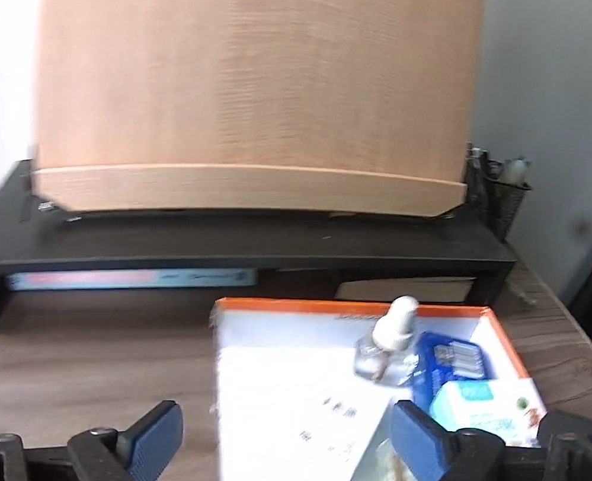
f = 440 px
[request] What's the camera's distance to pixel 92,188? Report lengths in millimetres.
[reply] 327 millimetres.
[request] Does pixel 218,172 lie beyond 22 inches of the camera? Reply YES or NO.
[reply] NO.
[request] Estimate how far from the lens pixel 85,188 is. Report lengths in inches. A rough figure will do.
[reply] 13 inches.
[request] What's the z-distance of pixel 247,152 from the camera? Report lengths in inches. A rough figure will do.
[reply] 14 inches.
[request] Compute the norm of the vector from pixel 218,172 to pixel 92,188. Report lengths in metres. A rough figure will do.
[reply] 0.10 metres.
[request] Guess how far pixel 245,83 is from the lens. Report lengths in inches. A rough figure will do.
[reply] 14 inches.
